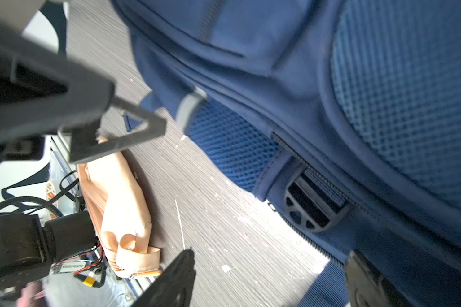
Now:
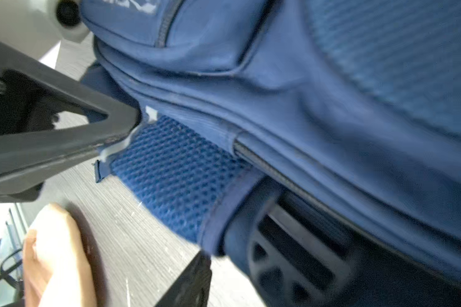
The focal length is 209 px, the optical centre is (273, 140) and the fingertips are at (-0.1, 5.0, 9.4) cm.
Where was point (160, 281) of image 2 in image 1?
[208, 203]
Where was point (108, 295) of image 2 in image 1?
[159, 211]
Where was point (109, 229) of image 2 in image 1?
[154, 159]
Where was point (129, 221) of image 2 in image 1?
[173, 153]
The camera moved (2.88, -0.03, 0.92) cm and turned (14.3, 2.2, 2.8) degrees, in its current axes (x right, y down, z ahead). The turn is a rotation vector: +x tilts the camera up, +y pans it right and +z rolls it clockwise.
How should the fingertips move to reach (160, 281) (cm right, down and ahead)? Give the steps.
In image 1: (208, 203)
Lens distortion: small
With the camera's turn undone = (208, 203) rotated by (-14.3, -2.2, -2.8) degrees = (196, 271)
Disparity in x = 196 - 160 = 36 px
Pixels from centre = 196 - 273 = -77 px
Depth = (focal length * move right - pixels from centre * move ahead) / disparity = (209 * 2.88 - (-77) * 0.92) / 36 = (601.92 - (-70.84)) / 36 = 672.76 / 36 = 18.7 cm
Right of the camera ~ -10.0 cm
Down from the camera ~ 11.8 cm
Offset = (right, down, depth) - fingertips = (-10.0, 11.8, 18.7) - (-0.1, 5.0, 9.4) = (-9.9, 6.8, 9.3) cm
Between the fingers? no
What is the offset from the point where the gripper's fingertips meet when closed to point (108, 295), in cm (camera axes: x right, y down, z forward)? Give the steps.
In image 1: (159, 211)
Lens distortion: small, but non-square pixels can throw off triangulation
Depth ~ 23.2 cm
Right of the camera ~ -18.3 cm
Down from the camera ~ 16.1 cm
Offset = (right, down, depth) - fingertips = (-18.3, 16.1, 23.2) - (-0.1, 5.0, 9.4) = (-18.2, 11.1, 13.8) cm
Between the fingers? no
